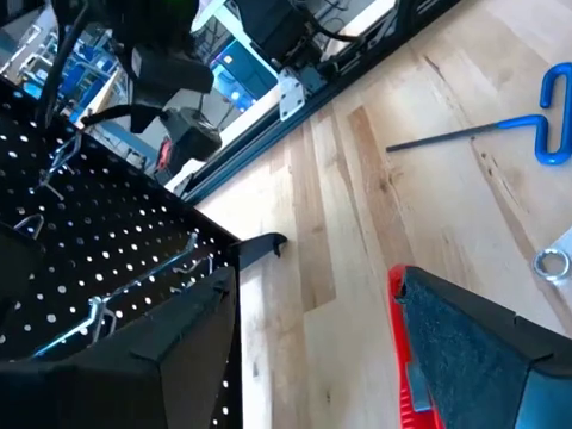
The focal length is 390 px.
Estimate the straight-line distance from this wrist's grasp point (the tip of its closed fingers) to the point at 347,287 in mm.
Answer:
282

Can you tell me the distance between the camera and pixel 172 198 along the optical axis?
45.0 centimetres

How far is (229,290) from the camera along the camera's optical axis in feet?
0.305

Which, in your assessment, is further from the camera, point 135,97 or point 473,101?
point 473,101

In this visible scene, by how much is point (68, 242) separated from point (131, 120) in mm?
125

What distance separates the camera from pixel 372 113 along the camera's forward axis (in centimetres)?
50.2

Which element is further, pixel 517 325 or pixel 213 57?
pixel 213 57

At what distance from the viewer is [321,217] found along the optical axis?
0.467 m

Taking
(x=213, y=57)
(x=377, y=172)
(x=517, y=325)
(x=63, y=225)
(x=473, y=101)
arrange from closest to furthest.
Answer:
(x=517, y=325)
(x=63, y=225)
(x=473, y=101)
(x=377, y=172)
(x=213, y=57)

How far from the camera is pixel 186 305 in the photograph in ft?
0.257

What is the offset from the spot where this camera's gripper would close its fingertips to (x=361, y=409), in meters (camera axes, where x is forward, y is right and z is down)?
(0.197, 0.050, 0.137)

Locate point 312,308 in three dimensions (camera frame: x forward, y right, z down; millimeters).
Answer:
(400, 28, 97)

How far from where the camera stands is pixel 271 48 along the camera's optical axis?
1.703 feet

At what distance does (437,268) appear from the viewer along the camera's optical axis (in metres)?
0.324

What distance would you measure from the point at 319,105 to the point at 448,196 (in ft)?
0.991

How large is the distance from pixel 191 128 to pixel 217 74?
223.3 cm

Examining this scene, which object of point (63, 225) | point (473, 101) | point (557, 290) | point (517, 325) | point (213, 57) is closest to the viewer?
point (517, 325)

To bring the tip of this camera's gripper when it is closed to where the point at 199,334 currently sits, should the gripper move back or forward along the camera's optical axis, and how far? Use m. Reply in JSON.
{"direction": "back", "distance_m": 0.036}

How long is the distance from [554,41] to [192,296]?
42.7 cm

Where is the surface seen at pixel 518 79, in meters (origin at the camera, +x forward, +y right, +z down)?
(0.365, 0.223, -0.129)

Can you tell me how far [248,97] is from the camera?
254.3cm

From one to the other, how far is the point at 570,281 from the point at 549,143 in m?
0.120

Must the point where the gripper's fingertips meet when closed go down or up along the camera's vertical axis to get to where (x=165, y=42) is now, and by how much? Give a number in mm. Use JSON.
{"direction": "up", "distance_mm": 151}

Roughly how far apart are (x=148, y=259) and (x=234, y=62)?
2203 millimetres

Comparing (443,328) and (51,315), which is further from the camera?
(51,315)

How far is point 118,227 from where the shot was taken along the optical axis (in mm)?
378

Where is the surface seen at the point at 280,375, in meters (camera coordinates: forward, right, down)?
(0.383, -0.005, 0.161)
